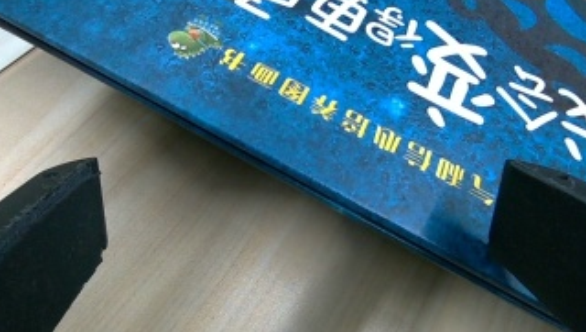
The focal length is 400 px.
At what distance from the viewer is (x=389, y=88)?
0.108 meters

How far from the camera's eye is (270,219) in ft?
0.463

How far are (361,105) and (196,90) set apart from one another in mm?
42

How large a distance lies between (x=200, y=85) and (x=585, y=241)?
0.082 m

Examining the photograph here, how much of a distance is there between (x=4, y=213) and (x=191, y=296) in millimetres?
75

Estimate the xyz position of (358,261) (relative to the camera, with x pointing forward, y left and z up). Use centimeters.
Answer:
(14.2, -2.2, -3.3)

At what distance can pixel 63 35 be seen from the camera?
0.091 meters

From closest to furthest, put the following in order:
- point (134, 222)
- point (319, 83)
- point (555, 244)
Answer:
point (555, 244) < point (319, 83) < point (134, 222)

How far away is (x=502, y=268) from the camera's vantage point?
3.61 inches

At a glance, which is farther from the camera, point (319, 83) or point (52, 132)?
point (52, 132)

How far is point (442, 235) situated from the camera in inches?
3.59

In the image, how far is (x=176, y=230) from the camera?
0.431 ft

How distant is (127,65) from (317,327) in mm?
97

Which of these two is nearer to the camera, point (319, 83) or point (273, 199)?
point (319, 83)

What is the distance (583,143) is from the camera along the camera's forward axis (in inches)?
4.58

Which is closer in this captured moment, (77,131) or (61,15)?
(61,15)

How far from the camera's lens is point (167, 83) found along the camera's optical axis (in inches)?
3.62

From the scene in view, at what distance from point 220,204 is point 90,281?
0.154 feet

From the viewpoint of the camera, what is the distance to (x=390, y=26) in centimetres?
12.5

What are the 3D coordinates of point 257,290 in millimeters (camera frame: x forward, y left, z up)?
(130, 12, -40)

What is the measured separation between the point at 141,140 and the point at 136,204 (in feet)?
0.081

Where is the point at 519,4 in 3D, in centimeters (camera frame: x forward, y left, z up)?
(15.5, -8.6, 6.2)

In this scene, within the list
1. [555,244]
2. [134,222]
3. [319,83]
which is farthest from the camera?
[134,222]
